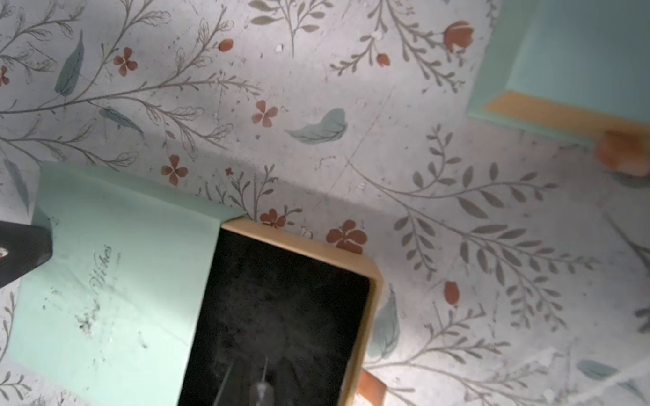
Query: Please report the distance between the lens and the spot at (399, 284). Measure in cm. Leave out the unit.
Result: 15.1
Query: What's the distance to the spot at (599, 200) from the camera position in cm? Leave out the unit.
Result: 14.7
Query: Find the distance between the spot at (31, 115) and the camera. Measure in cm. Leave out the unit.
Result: 15.6
